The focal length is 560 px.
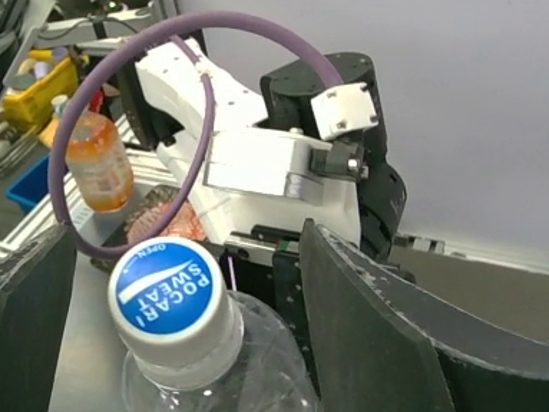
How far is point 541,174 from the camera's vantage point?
2.471ft

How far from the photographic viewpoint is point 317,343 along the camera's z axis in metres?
0.134

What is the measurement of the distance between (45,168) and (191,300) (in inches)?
67.74

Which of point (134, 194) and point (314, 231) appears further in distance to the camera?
point (134, 194)

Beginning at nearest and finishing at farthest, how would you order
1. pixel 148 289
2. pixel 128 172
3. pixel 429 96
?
1. pixel 148 289
2. pixel 429 96
3. pixel 128 172

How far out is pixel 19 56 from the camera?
620mm

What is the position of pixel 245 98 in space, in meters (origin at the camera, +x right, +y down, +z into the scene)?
(-0.023, -0.086, 0.446)

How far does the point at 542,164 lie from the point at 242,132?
2.059 feet

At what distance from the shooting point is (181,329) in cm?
13.1

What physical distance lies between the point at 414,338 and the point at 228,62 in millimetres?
770

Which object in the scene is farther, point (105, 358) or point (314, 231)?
point (105, 358)

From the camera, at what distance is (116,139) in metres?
0.899

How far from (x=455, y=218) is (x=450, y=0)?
0.334 metres

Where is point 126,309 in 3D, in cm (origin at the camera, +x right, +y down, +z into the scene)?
(-3.5, 2.4, 13.2)

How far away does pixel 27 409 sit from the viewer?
104 millimetres

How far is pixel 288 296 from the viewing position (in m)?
0.258

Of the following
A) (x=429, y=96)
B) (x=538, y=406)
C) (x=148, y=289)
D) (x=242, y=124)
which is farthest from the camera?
(x=429, y=96)

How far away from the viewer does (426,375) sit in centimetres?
7.4

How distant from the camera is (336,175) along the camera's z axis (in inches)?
8.51

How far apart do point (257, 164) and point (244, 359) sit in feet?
0.247

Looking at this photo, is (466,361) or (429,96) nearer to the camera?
(466,361)

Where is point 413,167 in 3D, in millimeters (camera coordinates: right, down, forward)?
(193, -56, 821)

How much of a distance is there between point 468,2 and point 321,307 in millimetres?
600
